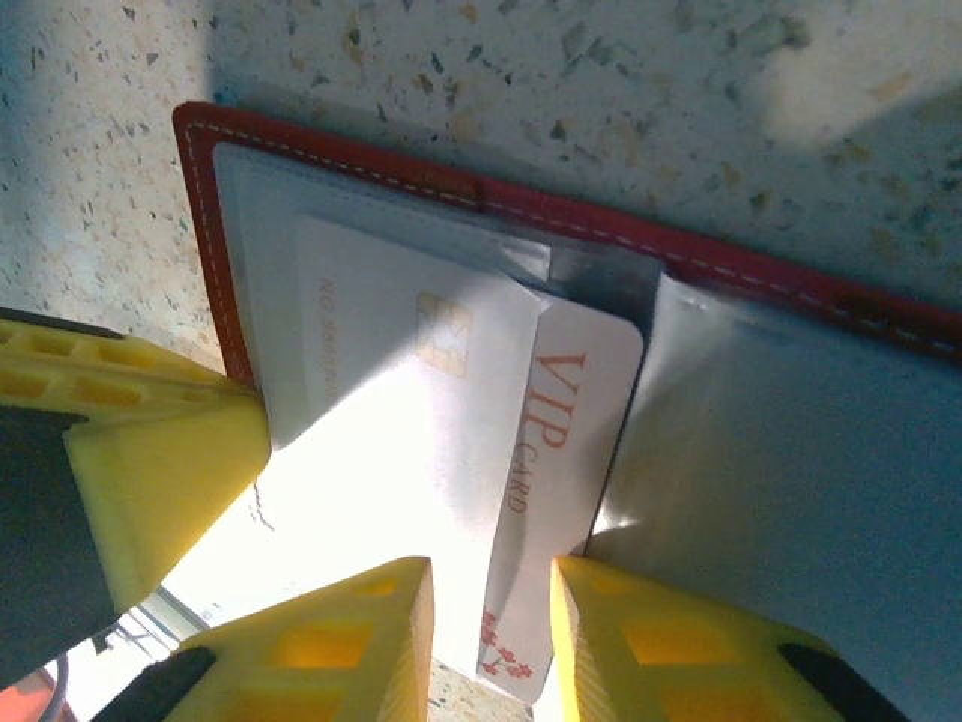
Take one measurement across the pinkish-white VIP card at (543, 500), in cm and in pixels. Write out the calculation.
Physical size ≈ 1.4 cm
Endpoints: (505, 489), (595, 515)
Size in the image = √((595 - 505)² + (515 - 489)²) = 94 px
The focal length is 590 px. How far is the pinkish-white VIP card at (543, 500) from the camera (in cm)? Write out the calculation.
Distance = focal length × physical size / size in the image = 590 × 1.4 / 94 = 8.8 cm
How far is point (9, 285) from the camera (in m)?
0.183
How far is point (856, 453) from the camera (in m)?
0.064
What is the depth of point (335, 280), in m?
0.092
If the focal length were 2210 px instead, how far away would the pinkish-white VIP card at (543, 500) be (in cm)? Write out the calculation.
Distance = focal length × physical size / size in the image = 2210 × 1.4 / 94 = 32.9 cm
